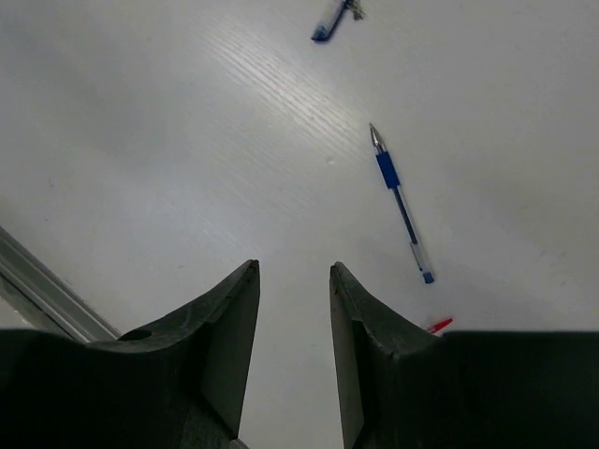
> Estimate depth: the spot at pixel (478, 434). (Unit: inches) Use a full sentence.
From where the picture was taken, the spot at pixel (478, 434) is about 1.1 inches away.
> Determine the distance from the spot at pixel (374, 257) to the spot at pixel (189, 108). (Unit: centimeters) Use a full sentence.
The distance of the spot at pixel (374, 257) from the spot at pixel (189, 108) is about 20.8 centimeters.
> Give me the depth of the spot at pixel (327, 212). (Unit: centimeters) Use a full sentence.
In camera coordinates, the spot at pixel (327, 212) has a depth of 31.3 centimeters.
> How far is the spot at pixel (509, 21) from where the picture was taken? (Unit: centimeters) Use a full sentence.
From the viewpoint of this photo, the spot at pixel (509, 21) is 26.1 centimeters away.
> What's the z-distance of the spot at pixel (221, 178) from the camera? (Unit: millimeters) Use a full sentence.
The spot at pixel (221, 178) sits 329 millimeters from the camera.
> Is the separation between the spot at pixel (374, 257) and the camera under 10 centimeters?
No.
